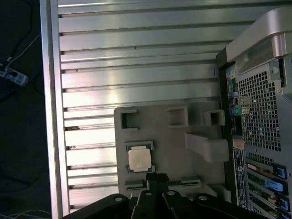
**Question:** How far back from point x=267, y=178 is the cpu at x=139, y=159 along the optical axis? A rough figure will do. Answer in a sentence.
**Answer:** Depth difference is 9 centimeters.

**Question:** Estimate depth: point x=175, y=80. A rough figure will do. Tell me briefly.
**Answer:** About 38 centimeters.

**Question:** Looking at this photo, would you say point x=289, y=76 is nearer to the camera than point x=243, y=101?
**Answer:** yes

